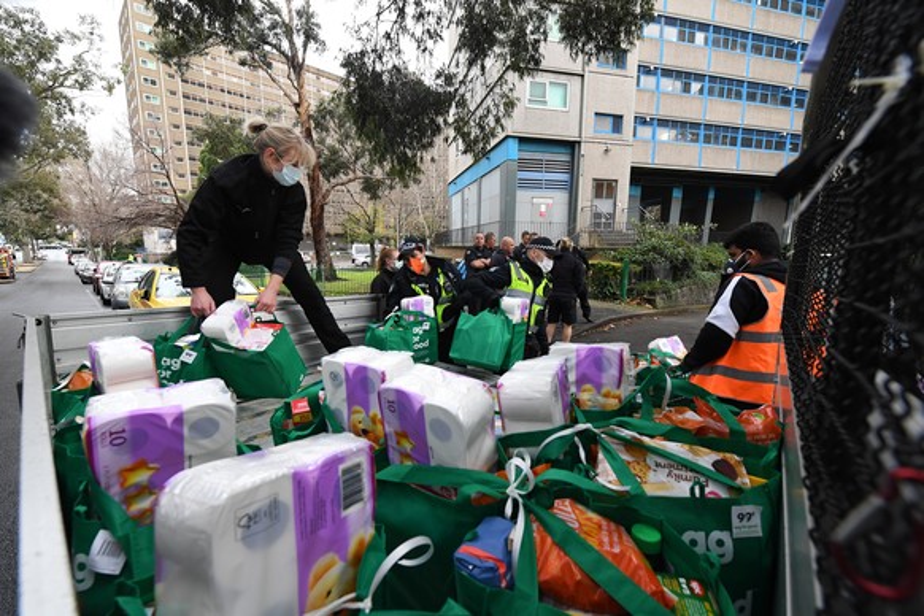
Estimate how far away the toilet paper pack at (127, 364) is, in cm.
193.8
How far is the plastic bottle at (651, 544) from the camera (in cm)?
107.9
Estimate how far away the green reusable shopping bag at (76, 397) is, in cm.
189.0
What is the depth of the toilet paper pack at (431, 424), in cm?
125.9
